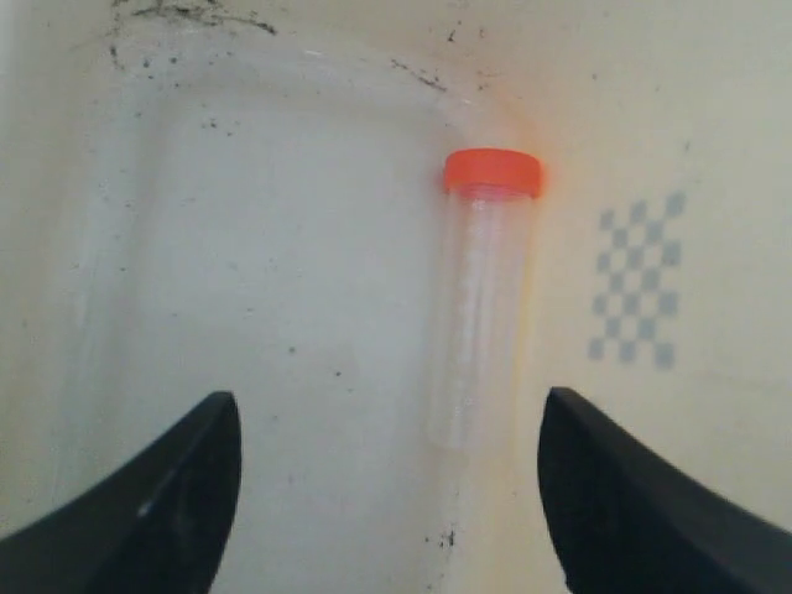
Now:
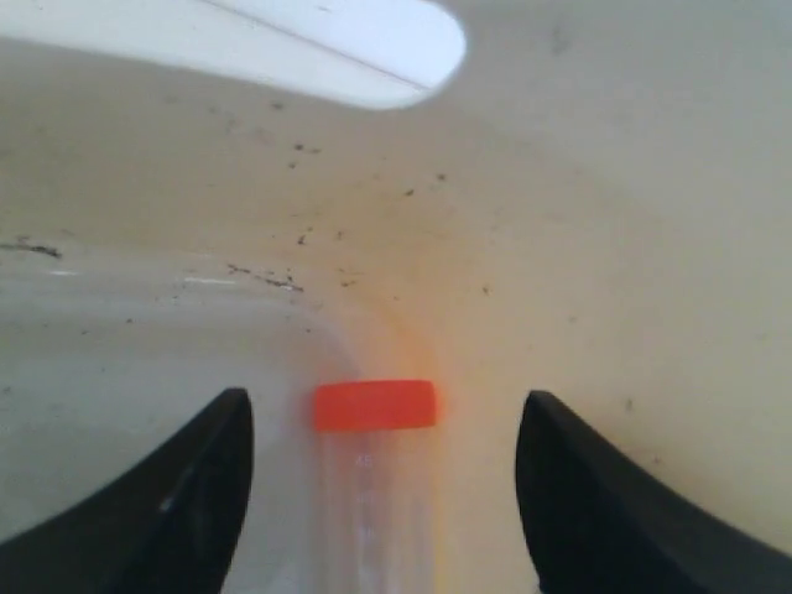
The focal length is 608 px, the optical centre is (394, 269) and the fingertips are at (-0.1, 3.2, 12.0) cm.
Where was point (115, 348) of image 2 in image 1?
[311, 111]
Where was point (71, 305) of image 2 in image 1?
[282, 76]
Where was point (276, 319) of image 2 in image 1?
[423, 111]
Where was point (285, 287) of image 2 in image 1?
[432, 86]
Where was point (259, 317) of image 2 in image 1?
[412, 108]
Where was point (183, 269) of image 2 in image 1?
[358, 57]
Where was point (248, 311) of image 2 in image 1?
[403, 102]
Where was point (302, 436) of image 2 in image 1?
[433, 197]
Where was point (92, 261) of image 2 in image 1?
[296, 41]
